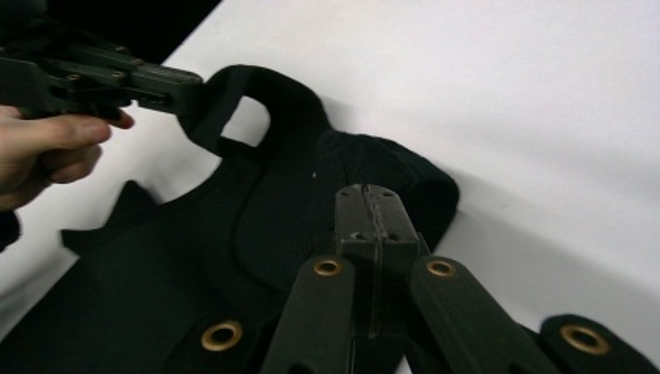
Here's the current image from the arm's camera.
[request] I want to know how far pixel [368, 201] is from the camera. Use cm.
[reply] 11.0 centimetres
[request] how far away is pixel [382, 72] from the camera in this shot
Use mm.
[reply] 259 millimetres
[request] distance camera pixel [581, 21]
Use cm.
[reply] 20.2 centimetres
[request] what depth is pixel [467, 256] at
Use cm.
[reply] 16.1 centimetres
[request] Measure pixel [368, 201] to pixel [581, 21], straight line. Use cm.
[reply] 19.7 centimetres
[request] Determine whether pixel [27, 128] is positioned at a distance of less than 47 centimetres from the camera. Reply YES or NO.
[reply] YES
